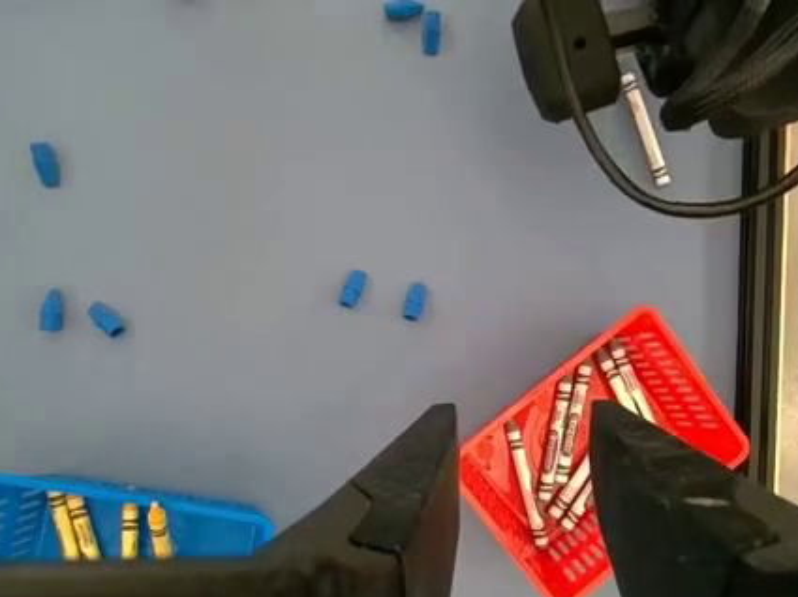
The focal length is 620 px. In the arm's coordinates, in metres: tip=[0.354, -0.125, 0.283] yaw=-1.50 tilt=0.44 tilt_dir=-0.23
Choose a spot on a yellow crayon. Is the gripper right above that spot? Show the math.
Yellow crayon: pixel (66, 537)
Where the gripper would land: (419, 390)
Offset right in the picture ≈ -0.205 m
Offset up in the picture ≈ -0.086 m
Picture right, in the arm's axes = (cos(yaw), sin(yaw)) = (cos(-1.50), sin(-1.50)) = (0.071, -0.997)
Picture up, in the arm's axes = (-sin(yaw), cos(yaw)) = (0.997, 0.071)
Move = offset right × picture right + offset up × picture up = -0.205 × (0.071, -0.997) + (-0.086) × (0.997, 0.071) = (-0.100, 0.198) m
Goal = tip + move = (0.354, -0.125) + (-0.100, 0.198) = (0.254, 0.073) m
Length of the move = √((-0.100)² + 0.198²) = 0.222 m
Lined up (within 0.02 m)? 0.222 ≥ 0.02, so no
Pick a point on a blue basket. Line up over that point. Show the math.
Blue basket: pixel (4, 519)
Where the gripper would land: (419, 390)
Offset right in the picture ≈ -0.224 m
Offset up in the picture ≈ -0.069 m
Picture right, in the arm's axes = (cos(yaw), sin(yaw)) = (cos(-1.50), sin(-1.50)) = (0.071, -0.997)
Picture up, in the arm's axes = (-sin(yaw), cos(yaw)) = (0.997, 0.071)
Move = offset right × picture right + offset up × picture up = -0.224 × (0.071, -0.997) + (-0.069) × (0.997, 0.071) = (-0.085, 0.218) m
Goal = tip + move = (0.354, -0.125) + (-0.085, 0.218) = (0.269, 0.093) m
Length of the move = √((-0.085)² + 0.218²) = 0.234 m
Lined up before moving (within 0.02 m)? 0.234 ≥ 0.02, so no
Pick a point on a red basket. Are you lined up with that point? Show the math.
Red basket: pixel (567, 569)
Where the gripper would land: (419, 390)
Offset right in the picture ≈ 0.090 m
Offset up in the picture ≈ -0.109 m
Picture right, in the arm's axes = (cos(yaw), sin(yaw)) = (cos(-1.50), sin(-1.50)) = (0.071, -0.997)
Picture up, in the arm's axes = (-sin(yaw), cos(yaw)) = (0.997, 0.071)
Move = offset right × picture right + offset up × picture up = 0.090 × (0.071, -0.997) + (-0.109) × (0.997, 0.071) = (-0.102, -0.097) m
Goal = tip + move = (0.354, -0.125) + (-0.102, -0.097) = (0.252, -0.222) m
Length of the move = √((-0.102)² + (-0.097)²) = 0.141 m
Lined up (within 0.02 m)? 0.141 ≥ 0.02, so no
